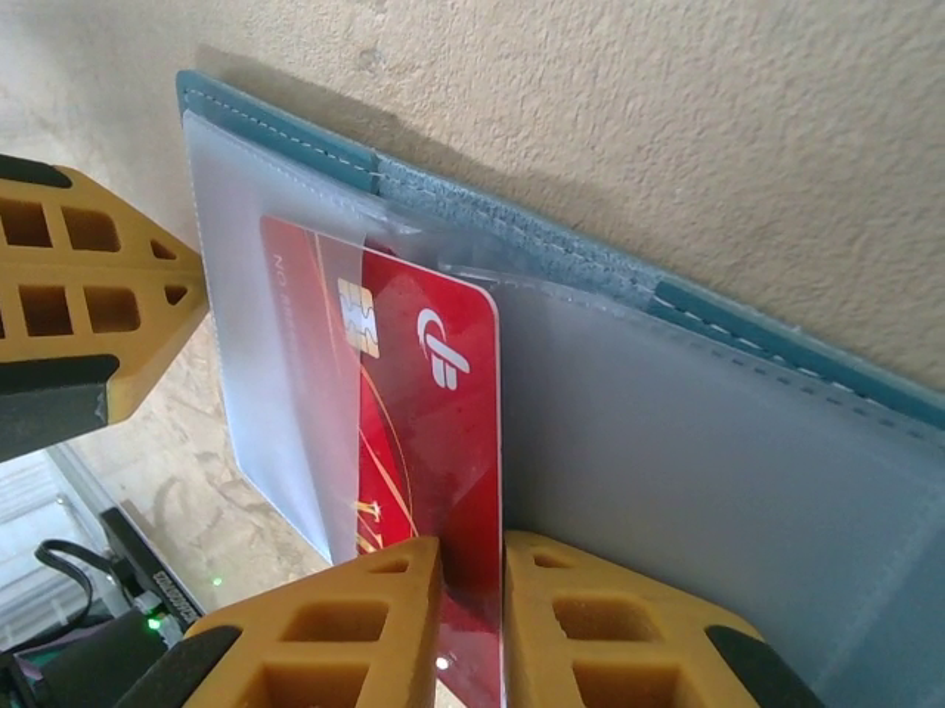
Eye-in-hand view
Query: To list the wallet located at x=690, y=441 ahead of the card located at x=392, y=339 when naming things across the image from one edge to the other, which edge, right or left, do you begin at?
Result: right
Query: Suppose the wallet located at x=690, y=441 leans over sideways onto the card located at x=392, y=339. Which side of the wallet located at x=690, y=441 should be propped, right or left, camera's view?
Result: left
